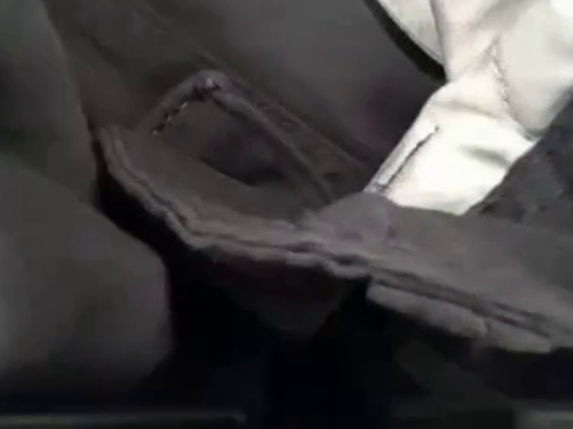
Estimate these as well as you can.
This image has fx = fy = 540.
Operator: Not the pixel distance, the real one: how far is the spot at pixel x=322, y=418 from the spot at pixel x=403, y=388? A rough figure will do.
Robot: 1 in
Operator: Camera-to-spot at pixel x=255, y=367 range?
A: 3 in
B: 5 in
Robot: A
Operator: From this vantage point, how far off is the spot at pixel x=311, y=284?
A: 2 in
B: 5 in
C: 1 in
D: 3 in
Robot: D
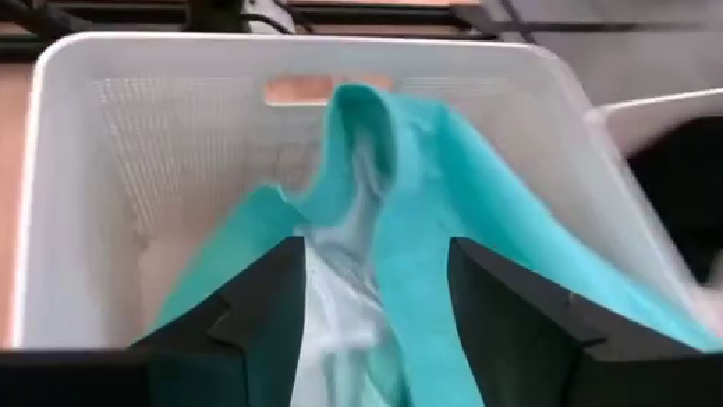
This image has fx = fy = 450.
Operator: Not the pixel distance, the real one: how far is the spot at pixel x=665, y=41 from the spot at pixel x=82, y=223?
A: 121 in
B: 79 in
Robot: A
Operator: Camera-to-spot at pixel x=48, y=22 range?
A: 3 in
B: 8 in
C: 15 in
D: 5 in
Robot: C
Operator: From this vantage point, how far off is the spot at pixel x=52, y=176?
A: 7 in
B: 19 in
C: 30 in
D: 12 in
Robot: A
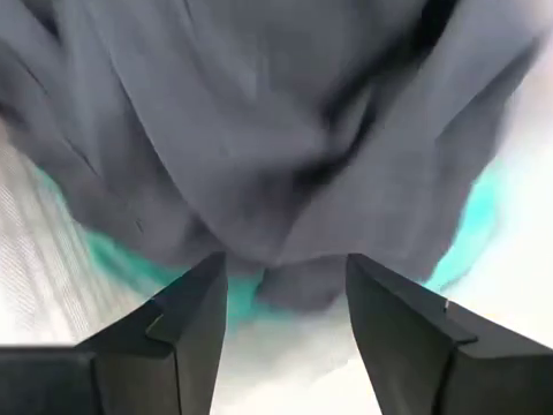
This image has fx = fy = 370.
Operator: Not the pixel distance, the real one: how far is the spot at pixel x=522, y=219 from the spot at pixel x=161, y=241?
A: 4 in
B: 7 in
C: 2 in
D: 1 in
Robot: B
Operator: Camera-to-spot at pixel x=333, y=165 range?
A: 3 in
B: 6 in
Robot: B
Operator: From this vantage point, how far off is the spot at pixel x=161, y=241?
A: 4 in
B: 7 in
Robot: B
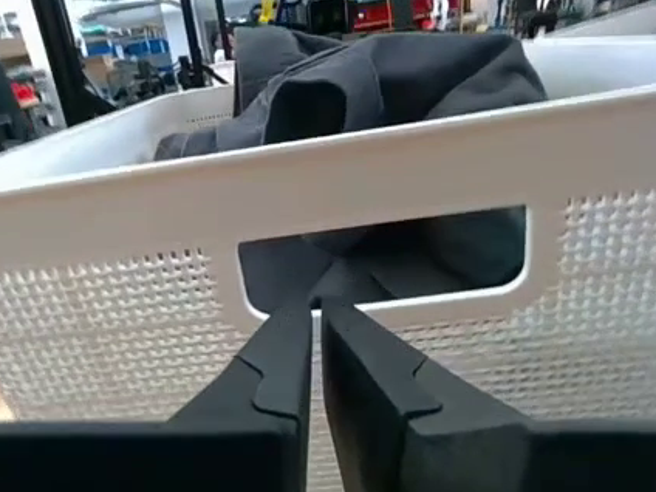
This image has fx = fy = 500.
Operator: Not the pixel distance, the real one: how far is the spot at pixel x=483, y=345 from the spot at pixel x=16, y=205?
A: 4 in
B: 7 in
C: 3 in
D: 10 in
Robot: B
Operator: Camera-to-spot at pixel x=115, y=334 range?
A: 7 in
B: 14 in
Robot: A
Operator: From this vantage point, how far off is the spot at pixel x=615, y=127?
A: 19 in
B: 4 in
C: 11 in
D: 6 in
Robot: D
